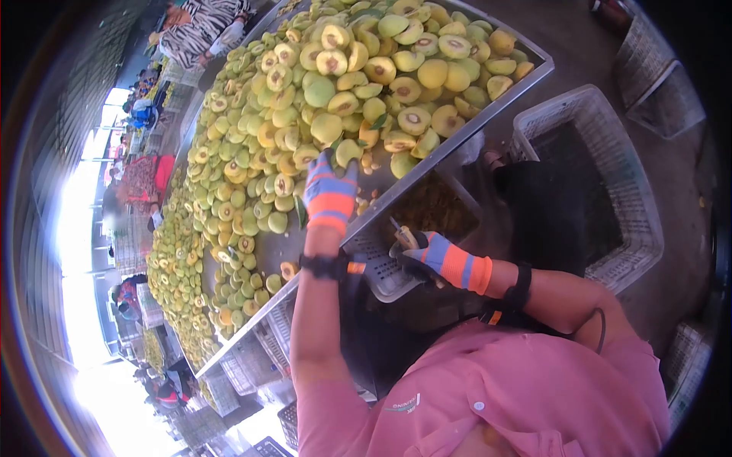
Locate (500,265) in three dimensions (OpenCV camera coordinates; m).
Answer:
(0.176, 0.032, 0.284)

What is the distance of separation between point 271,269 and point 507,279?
0.604m

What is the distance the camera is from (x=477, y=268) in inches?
11.52

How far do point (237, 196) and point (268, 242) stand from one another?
0.600 ft

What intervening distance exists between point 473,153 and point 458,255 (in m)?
0.246

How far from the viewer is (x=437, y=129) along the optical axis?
1.240 ft

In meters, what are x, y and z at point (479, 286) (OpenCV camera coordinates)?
(0.151, 0.063, 0.301)

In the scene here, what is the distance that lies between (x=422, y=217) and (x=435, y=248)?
0.482 metres

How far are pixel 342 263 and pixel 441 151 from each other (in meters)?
0.247

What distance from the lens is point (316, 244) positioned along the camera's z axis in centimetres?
34.4

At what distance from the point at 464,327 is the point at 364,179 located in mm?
357

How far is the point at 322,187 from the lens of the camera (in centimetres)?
35.6

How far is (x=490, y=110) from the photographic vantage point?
318mm

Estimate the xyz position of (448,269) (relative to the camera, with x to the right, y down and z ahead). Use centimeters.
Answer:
(10.5, 3.8, 30.6)

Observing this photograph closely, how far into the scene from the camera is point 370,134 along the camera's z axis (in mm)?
420

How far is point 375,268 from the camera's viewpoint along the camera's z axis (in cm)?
71.5

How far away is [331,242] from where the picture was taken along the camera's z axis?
0.347 m

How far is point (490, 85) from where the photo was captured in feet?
0.996
